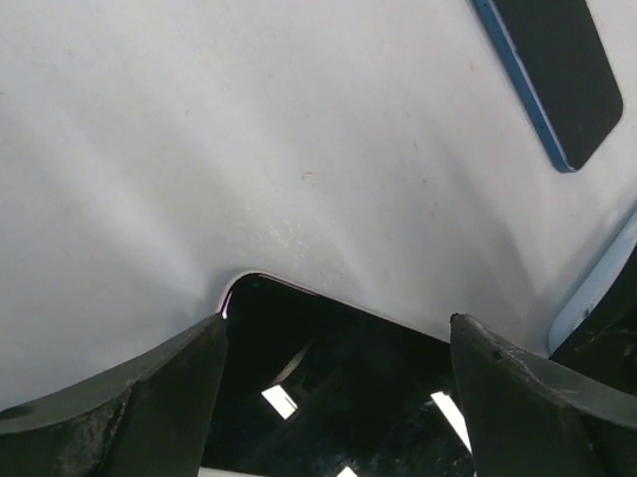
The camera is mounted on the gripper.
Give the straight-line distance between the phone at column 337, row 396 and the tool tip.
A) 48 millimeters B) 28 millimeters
A

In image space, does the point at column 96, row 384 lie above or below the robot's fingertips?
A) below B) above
A

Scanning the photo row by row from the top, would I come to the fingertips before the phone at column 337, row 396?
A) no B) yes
B

